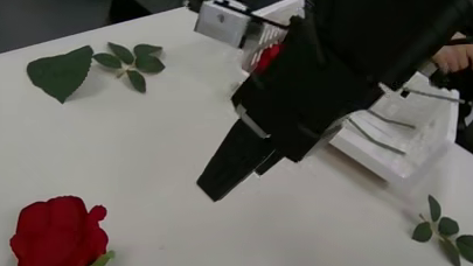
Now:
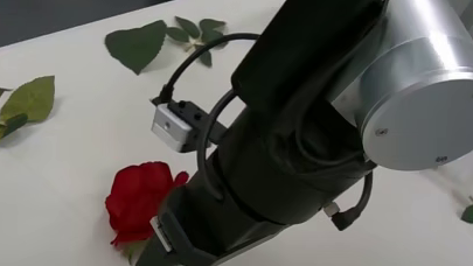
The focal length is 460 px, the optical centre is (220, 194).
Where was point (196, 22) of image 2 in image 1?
[130, 48]
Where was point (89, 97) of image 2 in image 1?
[4, 129]
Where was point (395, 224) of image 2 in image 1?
[343, 248]
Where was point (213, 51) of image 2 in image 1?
[147, 77]
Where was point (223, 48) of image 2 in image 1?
[158, 73]
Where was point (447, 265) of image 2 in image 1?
out of view
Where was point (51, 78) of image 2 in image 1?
out of view
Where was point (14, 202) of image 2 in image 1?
out of view
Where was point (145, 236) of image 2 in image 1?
out of view
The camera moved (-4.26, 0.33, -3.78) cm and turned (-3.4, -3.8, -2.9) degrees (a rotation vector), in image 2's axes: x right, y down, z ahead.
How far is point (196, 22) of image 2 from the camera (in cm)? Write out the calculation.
Same point in image 1: (130, 48)
Lens distortion: small
Without the rotation = (130, 48) rotated by (3.4, 3.8, 2.9) degrees = (168, 15)
Parallax in x = 168 − 196 = -28 px
Pixels from centre = 168 − 220 = -52 px
Depth = (focal length × move right − pixels from centre × move ahead) / parallax = (460 × (-4.26) − (-52) × (-3.78)) / (-28) = (-1959.6 − 196.56) / (-28) = -2156.16 / (-28) = 77.0 cm
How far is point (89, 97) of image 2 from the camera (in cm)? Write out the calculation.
Same point in image 1: (4, 129)
Lens distortion: small
Without the rotation = (4, 129) rotated by (3.4, 3.8, 2.9) degrees = (42, 93)
Parallax in x = 42 − 89 = -47 px
Pixels from centre = 42 − 220 = -178 px
Depth = (focal length × move right − pixels from centre × move ahead) / parallax = (460 × (-4.26) − (-178) × (-3.78)) / (-47) = (-1959.6 − 672.84) / (-47) = -2632.44 / (-47) = 56.0 cm
